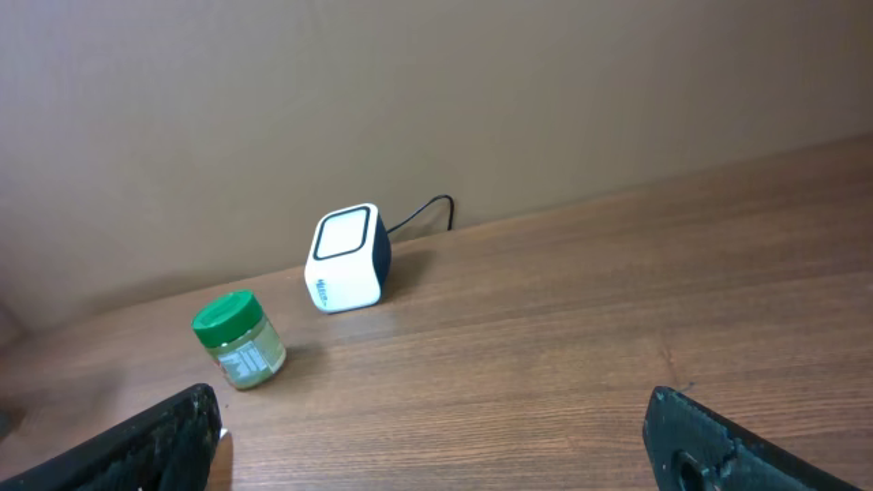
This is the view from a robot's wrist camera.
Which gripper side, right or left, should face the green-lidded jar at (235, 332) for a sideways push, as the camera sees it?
Left.

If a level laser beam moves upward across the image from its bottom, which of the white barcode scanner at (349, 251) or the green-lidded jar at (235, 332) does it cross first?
The green-lidded jar.

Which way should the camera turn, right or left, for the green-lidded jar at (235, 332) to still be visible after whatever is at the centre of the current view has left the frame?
Left.

